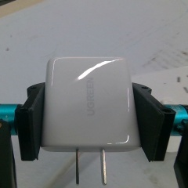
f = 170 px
### What's the camera depth reading for the white UGREEN charger seen at (88, 107)? Don't use digits.
Three inches

### How far back from the lens is the spot at (96, 103)? Don't use digits.
Three inches

### Measure the straight-line distance from the spot at (6, 48) to the white UGREEN charger seen at (88, 107). Don't use digits.
Nine inches

### Give me the depth of the spot at (6, 48). Don't use digits.
Ten inches

### From the camera, how far is the spot at (106, 15)? Don't use digits.
Twelve inches

### What's the depth to the spot at (106, 84)? Don't use digits.
Three inches

